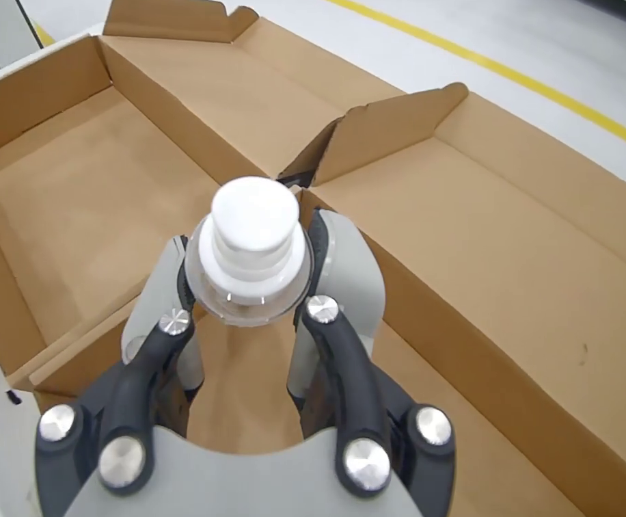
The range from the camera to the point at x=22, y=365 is 18.1 cm.
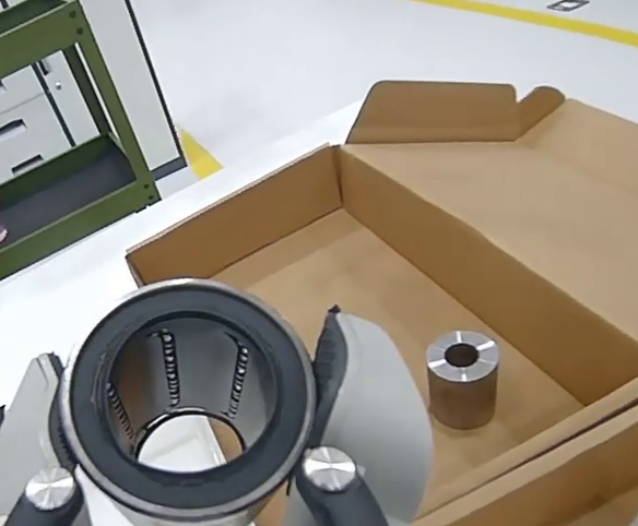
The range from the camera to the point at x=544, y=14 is 244.9 cm.
